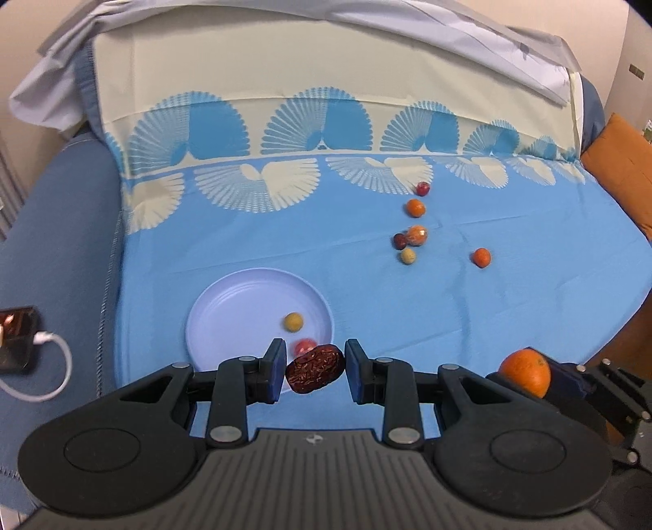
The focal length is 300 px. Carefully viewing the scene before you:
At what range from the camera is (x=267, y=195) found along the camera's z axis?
0.597m

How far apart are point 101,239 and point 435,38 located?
2.755 ft

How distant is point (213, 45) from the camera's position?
45.0cm

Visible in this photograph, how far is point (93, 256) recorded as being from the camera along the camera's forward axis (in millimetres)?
365

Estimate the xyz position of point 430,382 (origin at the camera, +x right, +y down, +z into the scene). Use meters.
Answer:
(0.039, 0.038, 0.096)

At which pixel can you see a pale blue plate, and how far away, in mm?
(228, 310), 422 mm

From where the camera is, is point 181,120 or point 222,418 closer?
point 222,418

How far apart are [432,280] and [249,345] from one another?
31.7 centimetres

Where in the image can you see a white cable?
(43, 338)

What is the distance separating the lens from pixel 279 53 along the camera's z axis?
505 mm

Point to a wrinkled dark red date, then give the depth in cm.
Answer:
(314, 368), 13.9 cm

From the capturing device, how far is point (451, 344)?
41.5 centimetres

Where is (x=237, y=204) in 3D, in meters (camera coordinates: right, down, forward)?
(-0.159, -0.133, 0.577)

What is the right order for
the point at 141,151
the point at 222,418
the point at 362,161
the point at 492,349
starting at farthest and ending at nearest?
the point at 362,161
the point at 141,151
the point at 492,349
the point at 222,418

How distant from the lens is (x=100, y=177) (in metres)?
0.434

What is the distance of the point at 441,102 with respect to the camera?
0.677m

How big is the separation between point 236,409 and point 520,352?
6.65 inches

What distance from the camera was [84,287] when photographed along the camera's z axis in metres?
0.320

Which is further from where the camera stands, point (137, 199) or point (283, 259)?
point (137, 199)

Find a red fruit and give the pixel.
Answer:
(304, 347)

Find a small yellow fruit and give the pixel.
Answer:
(292, 321)

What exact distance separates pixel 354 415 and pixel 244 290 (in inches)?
9.37

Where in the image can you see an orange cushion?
(624, 171)
